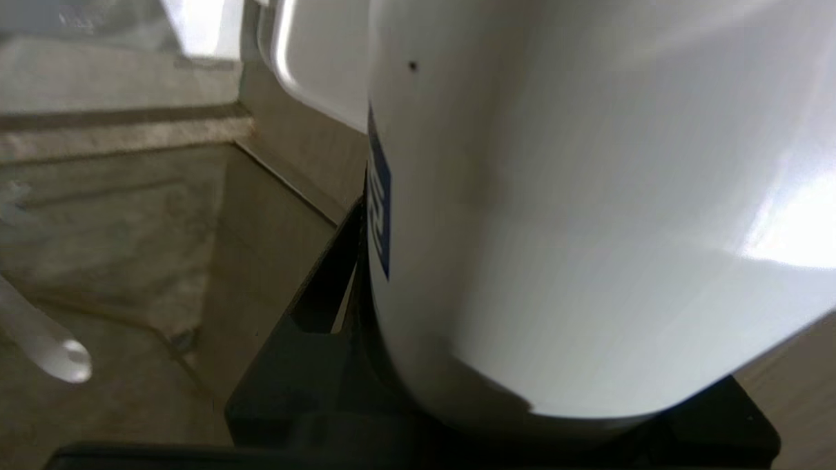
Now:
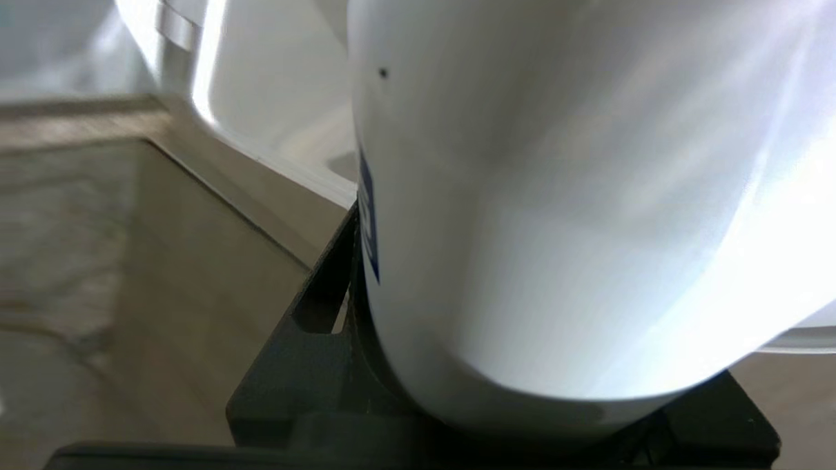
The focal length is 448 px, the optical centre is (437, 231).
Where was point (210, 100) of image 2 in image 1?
[288, 65]
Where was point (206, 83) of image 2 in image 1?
[283, 46]
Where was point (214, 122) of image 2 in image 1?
[292, 88]
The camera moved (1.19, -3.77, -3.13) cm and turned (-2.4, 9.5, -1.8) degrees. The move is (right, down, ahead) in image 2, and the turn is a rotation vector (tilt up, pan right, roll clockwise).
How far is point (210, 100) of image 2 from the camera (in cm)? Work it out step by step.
Match in image 1: (288, 65)
Lens distortion: small
With the camera's turn undone = (288, 65) rotated by (2.4, -9.5, 1.8) degrees = (203, 24)
Shift in y = 24 - 100 = -76 px
Pixels from centre = 24 - 231 = -207 px
Depth = (focal length * move down - pixels from centre * move ahead) / shift = (448 * (-3.77) - (-207) * (-3.13)) / (-76) = (-1688.96 - 647.91) / (-76) = -2336.87 / (-76) = 30.7 cm
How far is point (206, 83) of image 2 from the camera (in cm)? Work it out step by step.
Match in image 1: (283, 46)
Lens distortion: small
With the camera's turn undone = (283, 46) rotated by (2.4, -9.5, 1.8) degrees = (197, 2)
Shift in y = 2 - 83 = -81 px
Pixels from centre = 2 - 231 = -229 px
Depth = (focal length * move down - pixels from centre * move ahead) / shift = (448 * (-3.77) - (-229) * (-3.13)) / (-81) = (-1688.96 - 716.77) / (-81) = -2405.73 / (-81) = 29.7 cm
